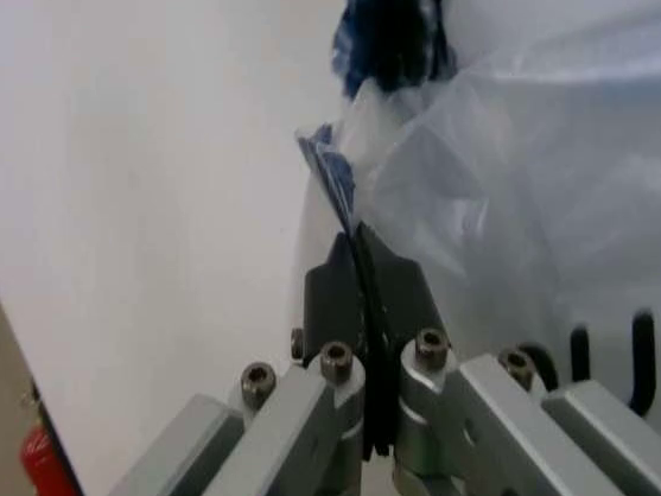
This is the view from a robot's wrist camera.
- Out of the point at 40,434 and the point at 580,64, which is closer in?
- The point at 580,64
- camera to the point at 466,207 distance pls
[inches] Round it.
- 8 inches
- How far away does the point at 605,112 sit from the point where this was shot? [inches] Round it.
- 7 inches
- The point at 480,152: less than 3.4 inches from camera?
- No
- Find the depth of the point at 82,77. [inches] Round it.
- 14 inches
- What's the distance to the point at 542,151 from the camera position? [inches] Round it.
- 7 inches
